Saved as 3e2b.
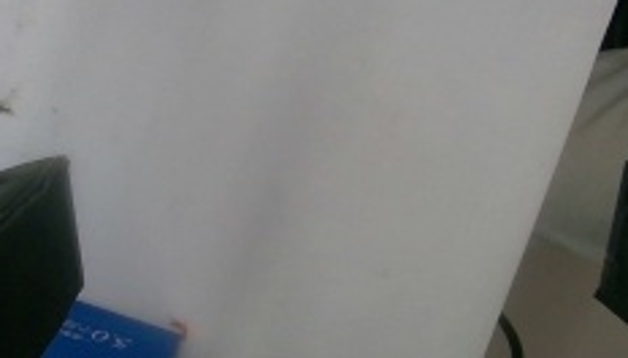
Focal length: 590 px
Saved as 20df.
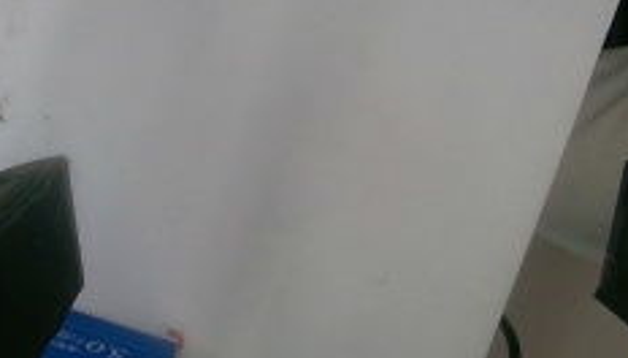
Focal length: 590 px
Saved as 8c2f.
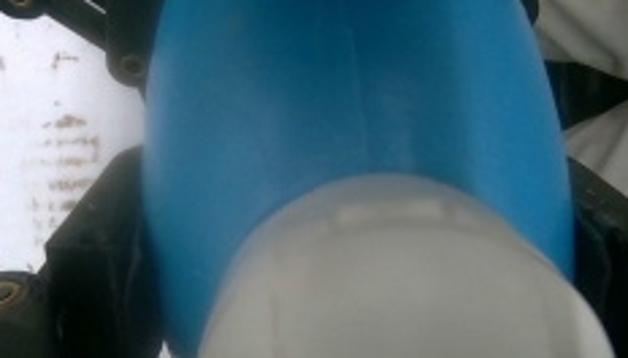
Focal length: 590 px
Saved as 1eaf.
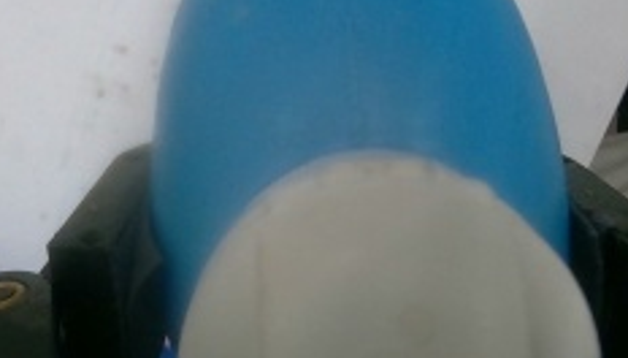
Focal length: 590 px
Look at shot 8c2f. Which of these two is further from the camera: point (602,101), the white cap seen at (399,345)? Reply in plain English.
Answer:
Probably point (602,101).
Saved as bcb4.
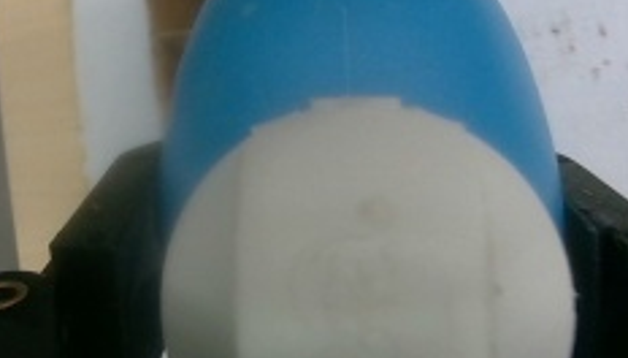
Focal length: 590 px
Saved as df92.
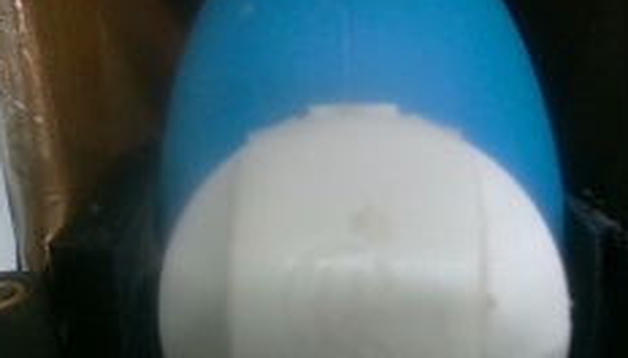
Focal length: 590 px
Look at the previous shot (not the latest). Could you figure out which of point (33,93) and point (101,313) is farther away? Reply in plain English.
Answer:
Point (33,93) is more distant.
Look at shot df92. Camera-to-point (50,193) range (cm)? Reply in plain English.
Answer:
The camera is 7.4cm from point (50,193).
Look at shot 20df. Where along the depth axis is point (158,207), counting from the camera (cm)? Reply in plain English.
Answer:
27.4cm from the camera.
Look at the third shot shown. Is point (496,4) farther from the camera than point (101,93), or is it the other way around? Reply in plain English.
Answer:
My answer is point (101,93).
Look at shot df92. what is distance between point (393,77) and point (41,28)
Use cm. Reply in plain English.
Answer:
The distance is about 4.4cm.
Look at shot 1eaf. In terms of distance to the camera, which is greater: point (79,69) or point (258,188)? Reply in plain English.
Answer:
That would be point (79,69).
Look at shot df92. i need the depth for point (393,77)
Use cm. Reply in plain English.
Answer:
Roughly 7.3cm.
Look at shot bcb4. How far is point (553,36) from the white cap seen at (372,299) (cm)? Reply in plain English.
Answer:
42.1cm
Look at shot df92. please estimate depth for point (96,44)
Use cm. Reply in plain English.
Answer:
Around 8.6cm.
